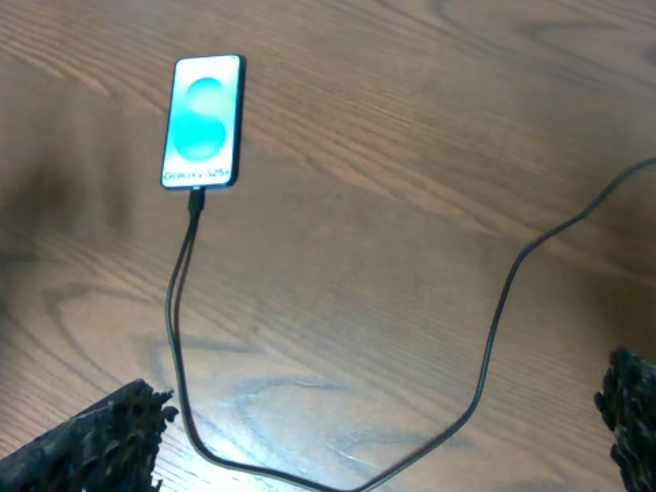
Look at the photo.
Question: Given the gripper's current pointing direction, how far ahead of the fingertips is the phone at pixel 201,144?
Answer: approx. 0.379 meters

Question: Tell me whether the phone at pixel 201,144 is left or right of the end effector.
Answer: left

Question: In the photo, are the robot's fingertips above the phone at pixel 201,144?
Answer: no

